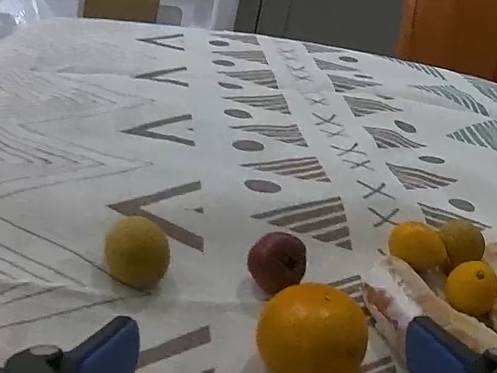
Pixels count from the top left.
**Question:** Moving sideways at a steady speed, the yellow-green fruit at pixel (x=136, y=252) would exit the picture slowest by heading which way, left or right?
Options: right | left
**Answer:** right

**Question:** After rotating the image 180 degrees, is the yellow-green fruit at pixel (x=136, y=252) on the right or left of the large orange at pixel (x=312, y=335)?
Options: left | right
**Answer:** right

